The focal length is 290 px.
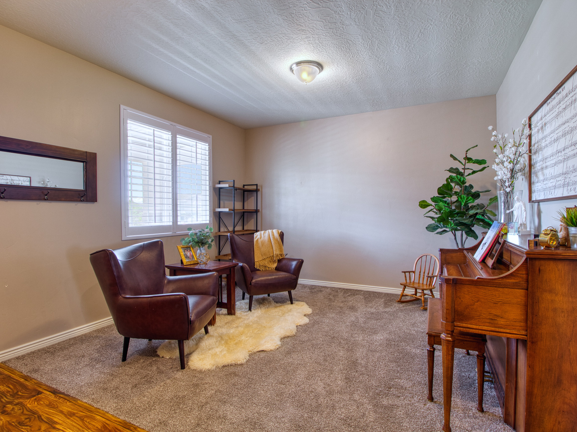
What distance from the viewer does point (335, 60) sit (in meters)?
3.07

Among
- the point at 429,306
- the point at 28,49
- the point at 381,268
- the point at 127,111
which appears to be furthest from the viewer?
the point at 381,268

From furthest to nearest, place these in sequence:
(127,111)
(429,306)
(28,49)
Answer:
(127,111) > (28,49) > (429,306)

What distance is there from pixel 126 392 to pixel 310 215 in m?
3.66

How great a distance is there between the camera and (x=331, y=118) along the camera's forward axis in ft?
16.3

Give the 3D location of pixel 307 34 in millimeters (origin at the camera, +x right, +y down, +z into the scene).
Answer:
(171, -1618, 2619)

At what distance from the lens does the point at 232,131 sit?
17.8 feet

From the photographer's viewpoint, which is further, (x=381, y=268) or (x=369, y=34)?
(x=381, y=268)

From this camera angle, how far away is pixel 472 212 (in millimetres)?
3325

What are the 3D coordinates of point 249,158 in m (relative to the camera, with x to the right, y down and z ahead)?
(-0.76, -1.12, 5.73)

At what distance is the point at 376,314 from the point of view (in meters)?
3.58

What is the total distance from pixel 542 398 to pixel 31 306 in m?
3.82

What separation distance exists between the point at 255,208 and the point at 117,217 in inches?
101

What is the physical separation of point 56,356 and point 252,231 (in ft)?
10.5

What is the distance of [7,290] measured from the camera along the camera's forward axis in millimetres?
2614

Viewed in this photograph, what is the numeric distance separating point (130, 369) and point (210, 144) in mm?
3416

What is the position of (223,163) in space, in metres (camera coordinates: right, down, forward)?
(-1.13, -0.92, 5.16)

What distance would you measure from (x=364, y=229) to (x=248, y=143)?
2.76m

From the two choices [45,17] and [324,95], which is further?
[324,95]

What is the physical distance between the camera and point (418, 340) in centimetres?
282

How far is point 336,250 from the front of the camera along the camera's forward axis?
494cm

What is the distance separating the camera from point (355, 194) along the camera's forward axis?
188 inches

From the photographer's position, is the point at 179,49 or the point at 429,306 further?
the point at 179,49
